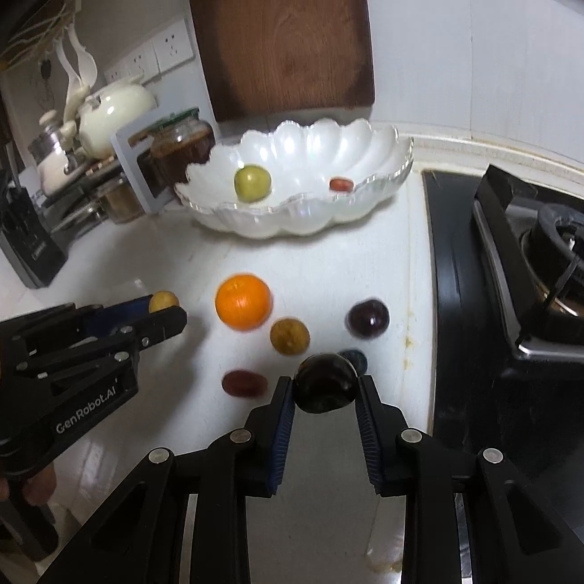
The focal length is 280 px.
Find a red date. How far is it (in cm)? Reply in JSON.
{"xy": [244, 382], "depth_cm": 17.2}
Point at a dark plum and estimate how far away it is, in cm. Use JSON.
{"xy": [325, 382], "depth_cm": 11.1}
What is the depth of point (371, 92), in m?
0.298
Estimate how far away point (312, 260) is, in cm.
25.7
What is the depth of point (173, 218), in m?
0.368
